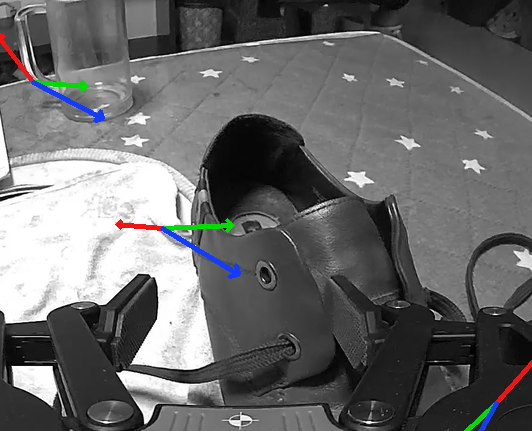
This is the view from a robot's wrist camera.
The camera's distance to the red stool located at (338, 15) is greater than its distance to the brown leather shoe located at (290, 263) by 1524 mm.
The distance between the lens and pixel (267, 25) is 2058 mm.
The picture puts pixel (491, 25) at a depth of 3132 mm.
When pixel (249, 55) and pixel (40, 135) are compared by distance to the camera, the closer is pixel (40, 135).
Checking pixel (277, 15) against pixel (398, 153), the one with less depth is pixel (398, 153).
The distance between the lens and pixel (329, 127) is 425 mm.
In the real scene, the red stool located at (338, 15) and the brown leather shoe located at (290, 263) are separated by 1769 mm, point to point.
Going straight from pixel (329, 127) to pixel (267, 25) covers 1845 mm.
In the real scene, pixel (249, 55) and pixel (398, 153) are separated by 261 mm, point to point.
